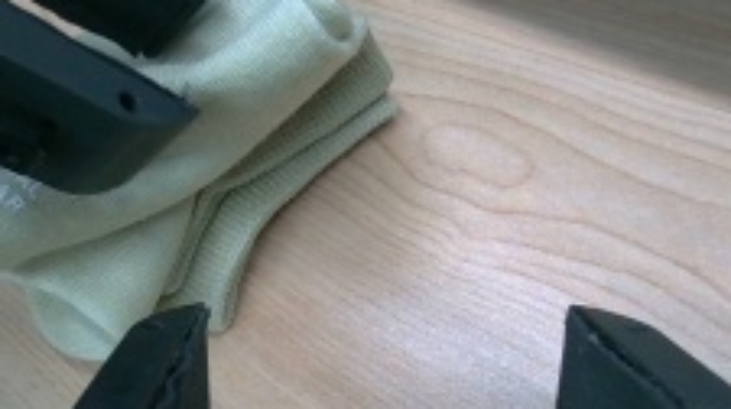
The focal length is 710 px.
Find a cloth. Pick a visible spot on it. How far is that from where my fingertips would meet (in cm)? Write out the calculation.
Where the fingertips would meet: at (379, 352), depth ≈ 11.2 cm
Cloth: at (287, 69), depth ≈ 10.2 cm
Forward = object depth - fingertip depth = 10.2 - 11.2 = -1.0 cm
Right of the fingertips ≈ -1.4 cm
Down from the fingertips ≈ -4.2 cm
Distance = √(forward² + right² + down²) = √((-1.0)² + (-1.4)² + (-4.2)²) = 4.5 cm
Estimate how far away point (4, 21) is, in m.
0.076
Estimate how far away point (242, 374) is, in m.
0.145
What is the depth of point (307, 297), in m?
0.147
